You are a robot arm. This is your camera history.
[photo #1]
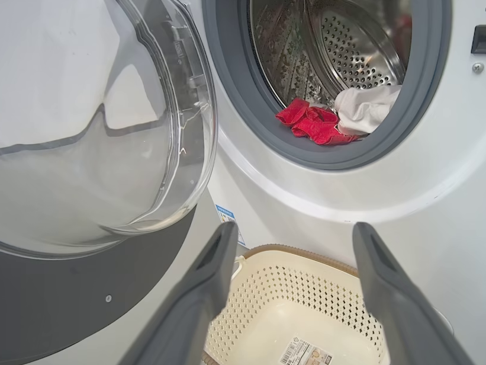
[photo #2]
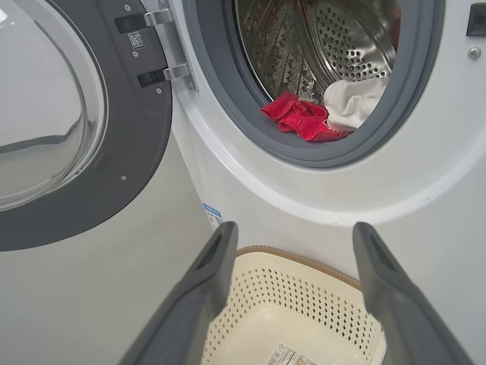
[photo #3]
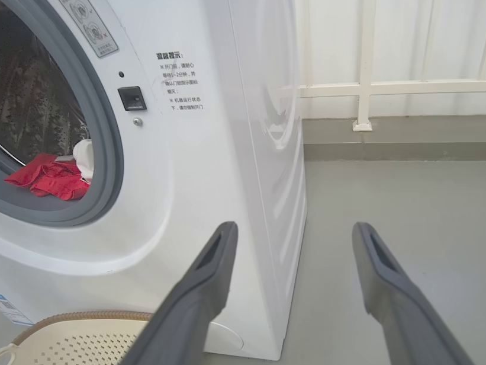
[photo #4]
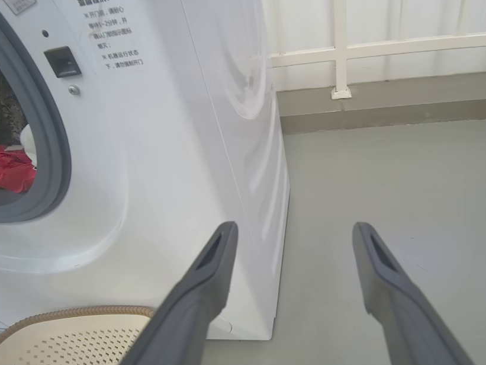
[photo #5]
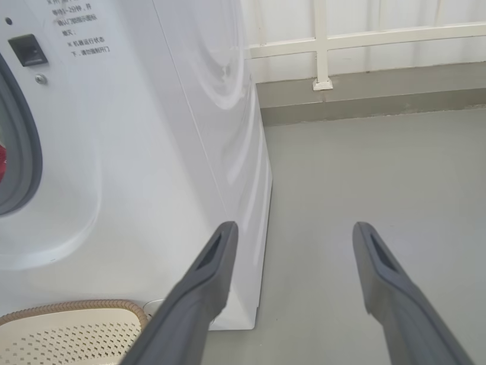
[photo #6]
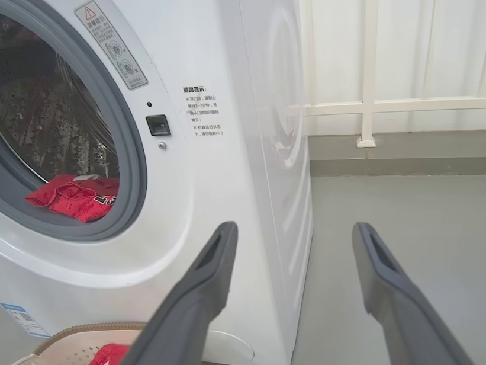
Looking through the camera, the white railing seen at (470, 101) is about 80.8 centimeters away.
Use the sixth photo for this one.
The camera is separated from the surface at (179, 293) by 7.0 centimeters.
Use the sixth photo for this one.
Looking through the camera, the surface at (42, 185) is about 50.0 centimeters away.
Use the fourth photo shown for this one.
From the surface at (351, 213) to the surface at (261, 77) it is 35.7 centimeters.
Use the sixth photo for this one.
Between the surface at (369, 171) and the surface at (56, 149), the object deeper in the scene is the surface at (369, 171).
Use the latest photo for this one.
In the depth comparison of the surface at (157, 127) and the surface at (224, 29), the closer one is the surface at (224, 29).
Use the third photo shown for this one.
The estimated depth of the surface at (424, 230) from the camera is 62.3 centimeters.
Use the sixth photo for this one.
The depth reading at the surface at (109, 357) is 46.9 centimeters.
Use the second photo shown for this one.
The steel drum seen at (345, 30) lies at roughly 53.2 centimeters from the camera.
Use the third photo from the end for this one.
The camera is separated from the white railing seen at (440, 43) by 76.9 centimeters.
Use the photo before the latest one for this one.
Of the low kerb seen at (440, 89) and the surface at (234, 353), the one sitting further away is the low kerb seen at (440, 89).
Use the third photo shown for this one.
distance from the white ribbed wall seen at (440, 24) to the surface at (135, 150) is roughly 90.2 centimeters
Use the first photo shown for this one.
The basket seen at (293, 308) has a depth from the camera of 52.7 centimeters.
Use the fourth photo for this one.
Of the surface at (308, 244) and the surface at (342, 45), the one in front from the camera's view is the surface at (308, 244).
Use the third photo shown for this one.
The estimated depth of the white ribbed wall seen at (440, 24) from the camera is 74.3 centimeters.
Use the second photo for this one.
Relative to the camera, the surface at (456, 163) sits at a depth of 21.6 centimeters.
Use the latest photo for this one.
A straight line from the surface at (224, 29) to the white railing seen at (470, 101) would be 94.0 centimeters long.
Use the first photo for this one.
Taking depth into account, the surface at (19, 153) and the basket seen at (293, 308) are 47.6 centimeters apart.
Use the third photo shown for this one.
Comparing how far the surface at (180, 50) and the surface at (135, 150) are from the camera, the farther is the surface at (135, 150).
